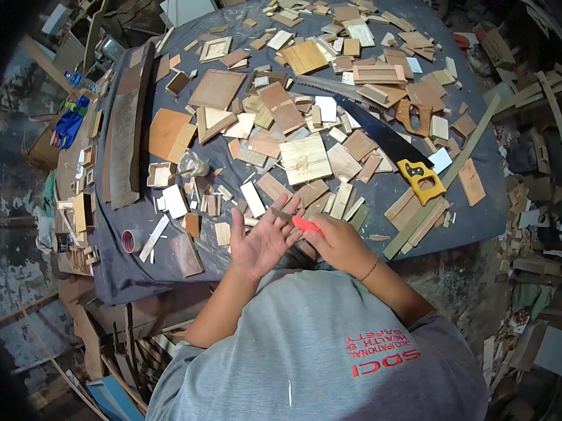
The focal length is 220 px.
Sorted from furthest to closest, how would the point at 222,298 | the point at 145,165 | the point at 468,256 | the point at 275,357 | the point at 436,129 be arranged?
the point at 468,256 > the point at 145,165 > the point at 436,129 > the point at 222,298 > the point at 275,357

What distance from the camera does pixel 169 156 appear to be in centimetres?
62.6

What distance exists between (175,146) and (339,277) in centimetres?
61.9

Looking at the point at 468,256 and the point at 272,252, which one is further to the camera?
the point at 468,256

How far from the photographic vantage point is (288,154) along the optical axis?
1.832 ft

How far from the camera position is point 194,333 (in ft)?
1.16

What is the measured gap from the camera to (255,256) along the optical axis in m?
0.37

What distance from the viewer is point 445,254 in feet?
3.86

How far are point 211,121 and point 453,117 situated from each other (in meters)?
0.81

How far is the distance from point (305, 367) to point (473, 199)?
0.71 meters

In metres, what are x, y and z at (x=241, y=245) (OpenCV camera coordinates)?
(-0.066, 0.059, 0.356)

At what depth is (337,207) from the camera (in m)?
0.56

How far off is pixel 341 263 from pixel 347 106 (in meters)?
0.46

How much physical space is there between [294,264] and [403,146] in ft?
1.53

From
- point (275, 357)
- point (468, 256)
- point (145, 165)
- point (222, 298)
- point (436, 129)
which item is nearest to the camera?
point (275, 357)

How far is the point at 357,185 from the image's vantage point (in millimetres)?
567

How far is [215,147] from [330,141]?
34.7 cm

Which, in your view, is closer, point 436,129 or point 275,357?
point 275,357

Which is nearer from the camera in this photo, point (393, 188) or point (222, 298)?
point (222, 298)

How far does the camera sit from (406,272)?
120.8cm

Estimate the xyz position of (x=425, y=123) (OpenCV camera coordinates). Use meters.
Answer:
(0.423, -0.266, 0.500)

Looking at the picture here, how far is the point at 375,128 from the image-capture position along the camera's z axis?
1.804 ft

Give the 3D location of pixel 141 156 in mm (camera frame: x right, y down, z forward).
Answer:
(-530, -201, 671)
